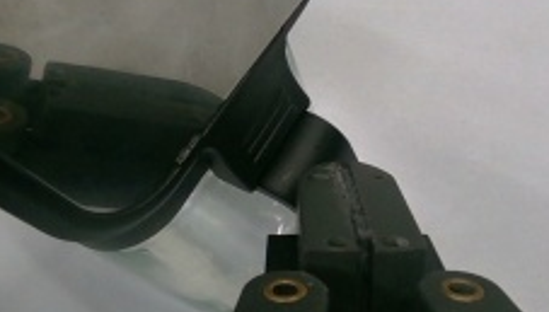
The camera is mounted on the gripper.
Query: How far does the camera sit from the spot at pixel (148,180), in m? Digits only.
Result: 0.104
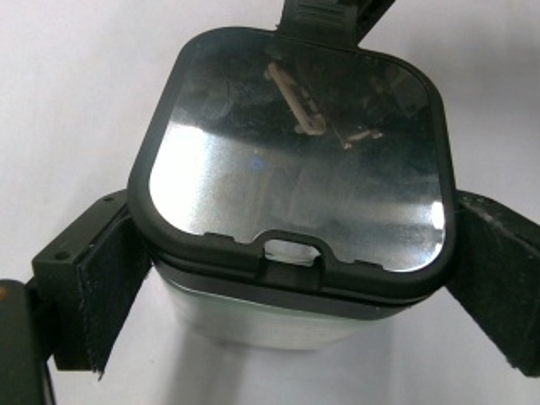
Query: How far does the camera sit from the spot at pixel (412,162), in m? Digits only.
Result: 0.081
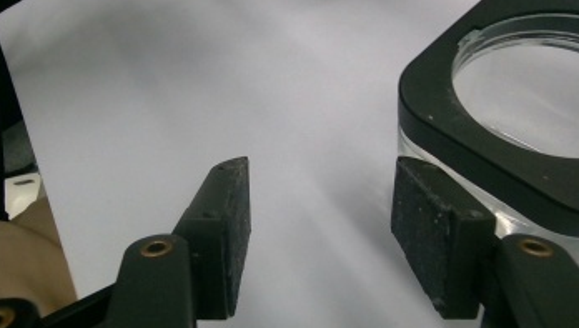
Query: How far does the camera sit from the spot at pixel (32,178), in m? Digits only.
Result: 1.122
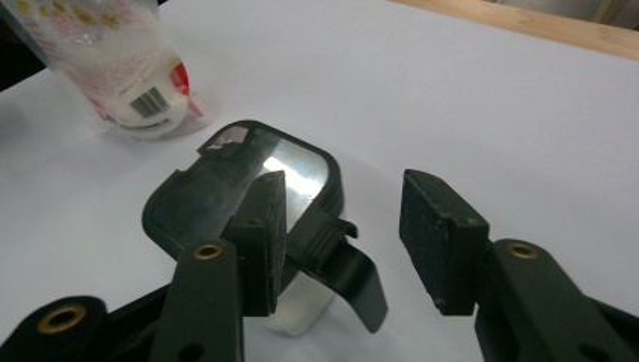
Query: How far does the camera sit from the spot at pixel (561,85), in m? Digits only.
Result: 0.260
